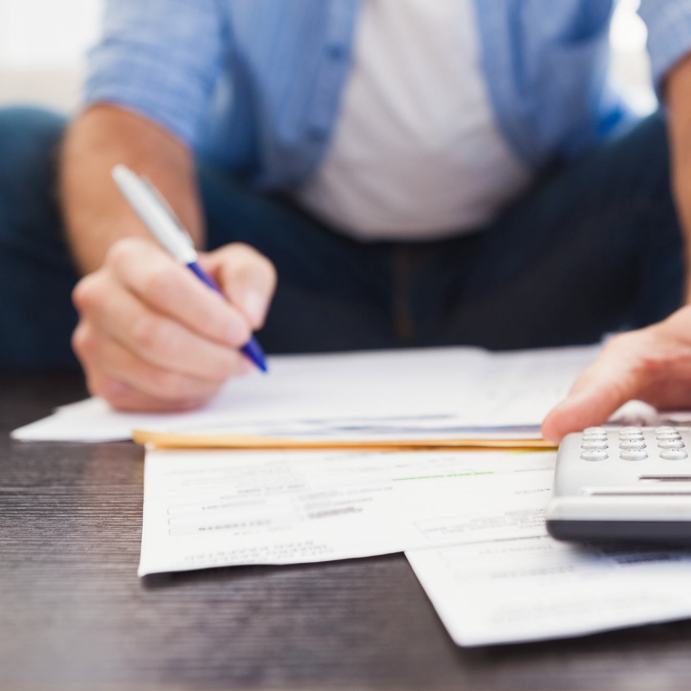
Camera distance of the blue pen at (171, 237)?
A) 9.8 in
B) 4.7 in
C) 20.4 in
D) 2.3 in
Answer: C)
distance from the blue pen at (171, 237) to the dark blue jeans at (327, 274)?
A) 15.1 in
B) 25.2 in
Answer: A)
